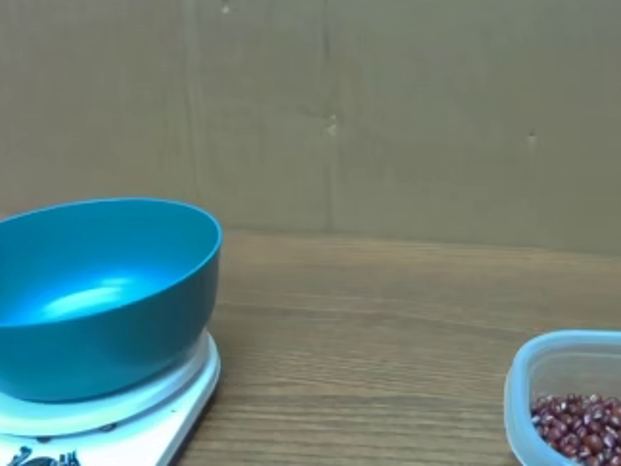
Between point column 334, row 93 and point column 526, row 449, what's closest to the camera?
point column 526, row 449
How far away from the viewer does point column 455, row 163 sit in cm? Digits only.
58.7
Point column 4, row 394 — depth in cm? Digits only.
36.1
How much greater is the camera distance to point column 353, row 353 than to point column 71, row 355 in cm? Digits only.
12.0
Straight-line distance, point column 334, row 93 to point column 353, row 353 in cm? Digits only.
26.7
